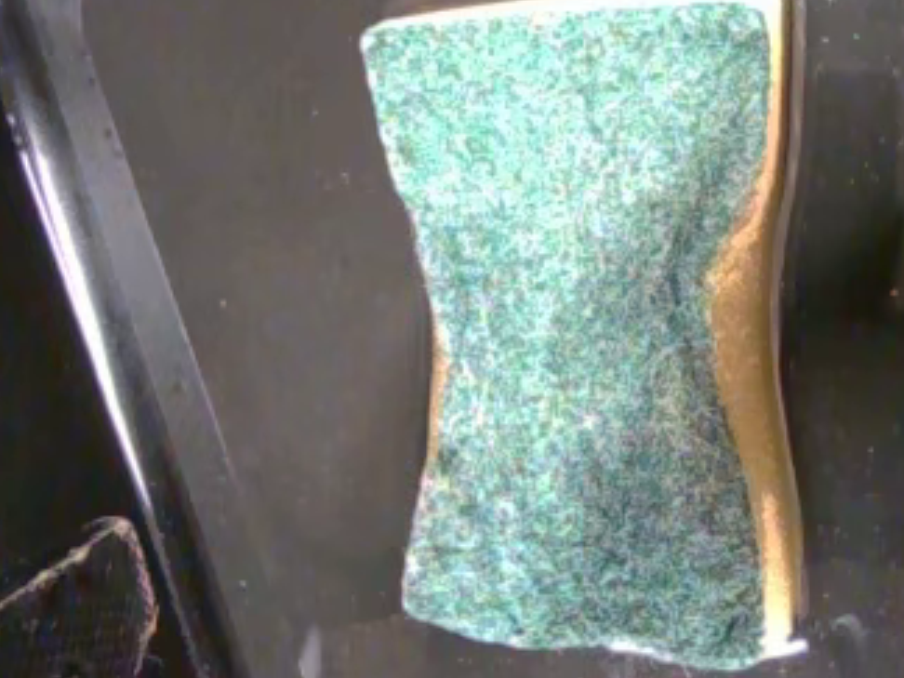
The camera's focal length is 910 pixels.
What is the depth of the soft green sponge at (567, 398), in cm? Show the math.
Actual span: about 8.6 cm
Endpoints: (567, 9), (567, 645)
Span in the image = 645 - 9 = 636 px
Distance = focal length * actual span / span in the image = 910 * 8.6 / 636 = 12.3 cm
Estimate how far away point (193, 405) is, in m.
0.16
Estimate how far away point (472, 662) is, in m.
0.15
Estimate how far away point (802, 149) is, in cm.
13.5
